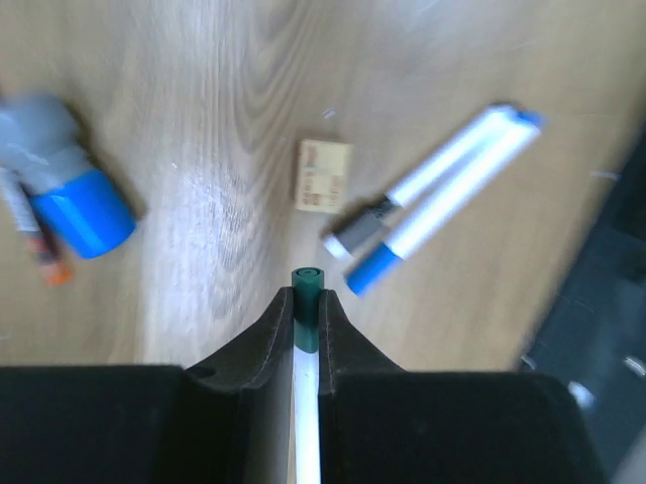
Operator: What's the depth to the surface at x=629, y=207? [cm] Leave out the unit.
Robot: 22.0
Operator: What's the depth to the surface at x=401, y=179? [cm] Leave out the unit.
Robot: 20.0
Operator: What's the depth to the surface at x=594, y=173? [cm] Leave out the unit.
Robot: 21.2
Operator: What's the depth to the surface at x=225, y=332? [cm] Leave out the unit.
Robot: 21.9
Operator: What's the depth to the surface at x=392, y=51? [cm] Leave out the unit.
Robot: 17.7
